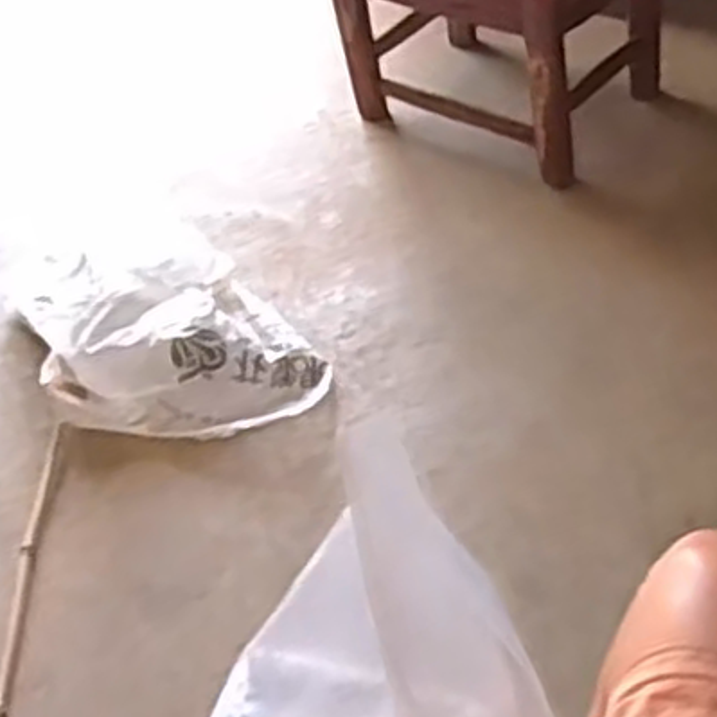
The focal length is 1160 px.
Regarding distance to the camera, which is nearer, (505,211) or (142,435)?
(142,435)

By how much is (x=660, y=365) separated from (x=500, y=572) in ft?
0.886

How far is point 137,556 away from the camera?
1213mm

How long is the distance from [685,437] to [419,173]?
0.581 meters

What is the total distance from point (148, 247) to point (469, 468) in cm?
46.2

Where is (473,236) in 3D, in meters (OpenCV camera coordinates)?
(0.144, -0.153, 1.445)

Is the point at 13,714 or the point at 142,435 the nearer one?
the point at 13,714

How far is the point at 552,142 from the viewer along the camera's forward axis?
1433mm

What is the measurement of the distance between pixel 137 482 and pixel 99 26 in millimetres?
1219

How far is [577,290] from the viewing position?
1332mm

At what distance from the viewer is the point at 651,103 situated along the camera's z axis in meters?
1.575

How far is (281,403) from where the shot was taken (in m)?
1.301

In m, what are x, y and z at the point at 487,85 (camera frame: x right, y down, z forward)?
(0.194, -0.411, 1.711)

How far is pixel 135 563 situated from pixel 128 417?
17.0 centimetres

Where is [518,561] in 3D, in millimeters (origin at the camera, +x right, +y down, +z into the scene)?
(157, 194, 1160)

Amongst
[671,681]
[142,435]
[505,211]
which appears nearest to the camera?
[671,681]

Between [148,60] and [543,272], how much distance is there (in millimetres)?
1048

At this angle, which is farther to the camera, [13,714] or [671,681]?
[13,714]

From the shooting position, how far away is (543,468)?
1180 millimetres

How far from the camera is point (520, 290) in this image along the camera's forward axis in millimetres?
1335

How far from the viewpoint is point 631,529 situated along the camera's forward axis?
111.9 cm

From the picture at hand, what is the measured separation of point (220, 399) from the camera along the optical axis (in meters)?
1.295

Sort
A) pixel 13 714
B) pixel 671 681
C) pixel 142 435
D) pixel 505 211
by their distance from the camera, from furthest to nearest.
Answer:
pixel 505 211
pixel 142 435
pixel 13 714
pixel 671 681
